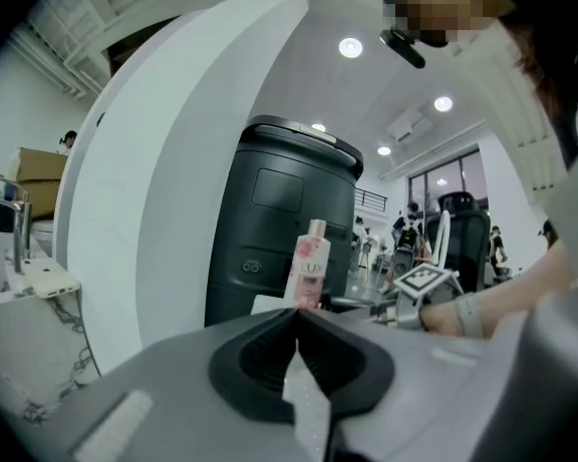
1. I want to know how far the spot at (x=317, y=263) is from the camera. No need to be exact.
10 inches
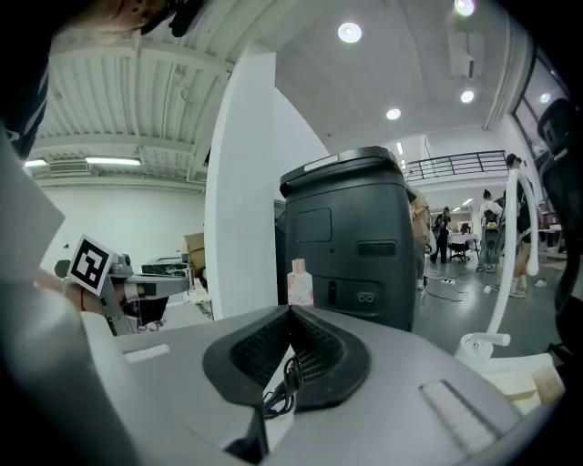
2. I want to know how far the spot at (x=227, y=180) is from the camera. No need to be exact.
17 inches
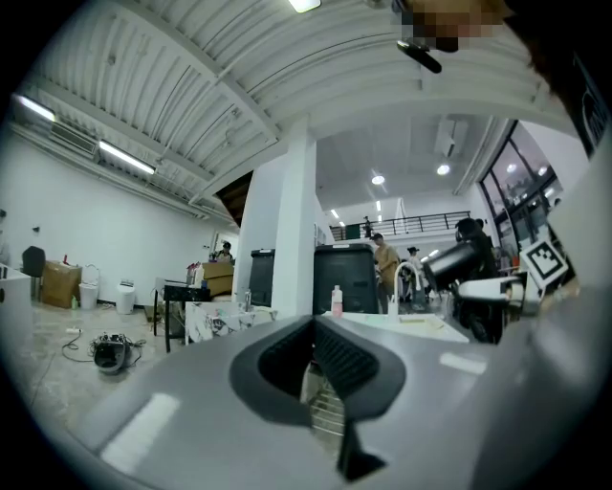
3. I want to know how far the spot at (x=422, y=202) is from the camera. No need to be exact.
207 inches
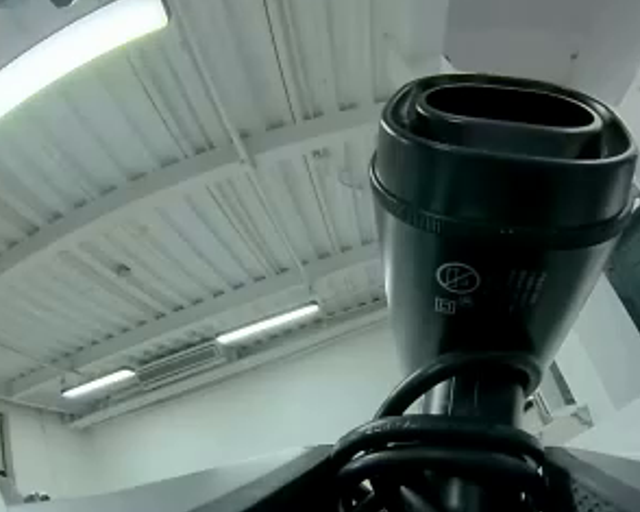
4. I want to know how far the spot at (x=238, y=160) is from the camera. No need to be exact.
84 inches
